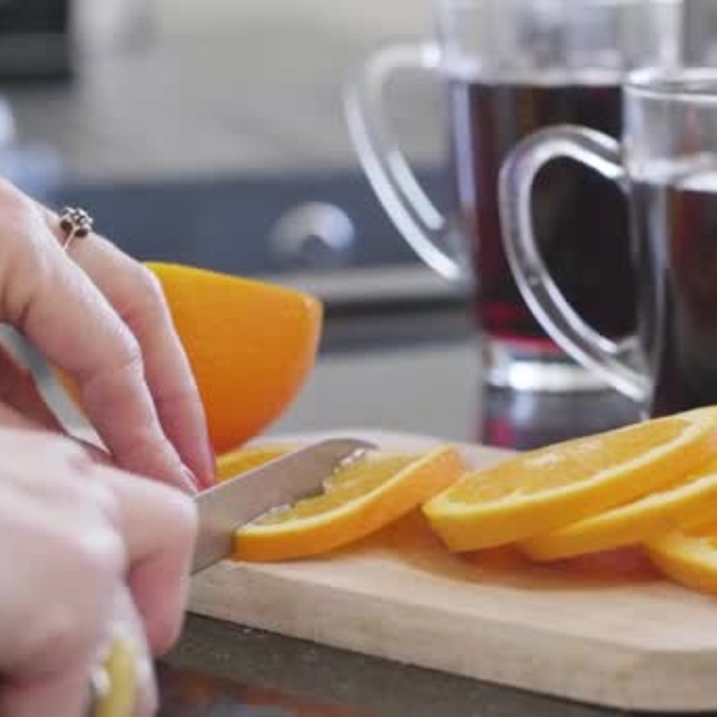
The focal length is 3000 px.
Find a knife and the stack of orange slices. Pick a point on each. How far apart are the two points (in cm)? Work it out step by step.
Knife: at (265, 493), depth ≈ 77.0 cm
Stack of orange slices: at (621, 508), depth ≈ 72.2 cm
Offset in the image plane ≈ 9.0 cm
Depth offset = 77.0 - 72.2 = 4.8 cm
Straight-line distance = sqrt(offset in the image plane^2 + depth offset^2) = sqrt(9.0^2 + 4.8^2) = 10.2 cm
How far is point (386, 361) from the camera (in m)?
1.041
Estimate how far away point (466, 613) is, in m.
0.700
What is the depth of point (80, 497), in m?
0.611
